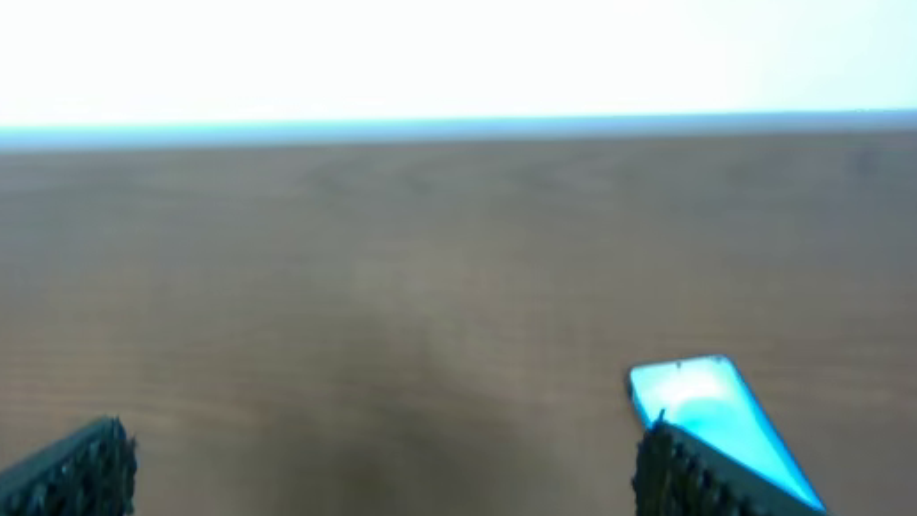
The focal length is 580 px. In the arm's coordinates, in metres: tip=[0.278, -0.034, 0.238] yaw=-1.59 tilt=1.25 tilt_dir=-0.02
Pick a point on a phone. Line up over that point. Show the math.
Phone: at (692, 392)
Going straight down, the gripper lands: below the picture
Offset right in the picture ≈ 0.198 m
Offset up in the picture ≈ 0.159 m
Picture right, in the arm's axes = (cos(yaw), sin(yaw)) = (cos(-1.59), sin(-1.59)) = (-0.019, -1.000)
Picture up, in the arm's axes = (-sin(yaw), cos(yaw)) = (1.000, -0.019)
Move = offset right * picture right + offset up * picture up = 0.198 * (-0.019, -1.000) + 0.159 * (1.000, -0.019) = (0.155, -0.201) m
Goal = tip + move = (0.278, -0.034) + (0.155, -0.201) = (0.433, -0.235) m
Distance to move = sqrt(0.155^2 + (-0.201)^2) = 0.254 m
Lined up to begin with (within 0.02 m)? 0.254 >= 0.02, so no
